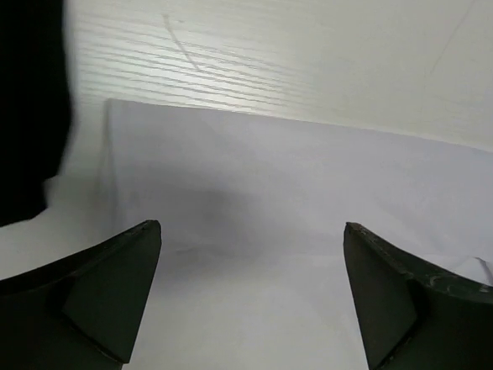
When adding a border on one side to centre the fabric at (36,102), which side is left without a border, right or left? Right.
If this photo were printed as a transparency, would the fabric at (36,102) appear on the left or right when viewed face-down? Right.
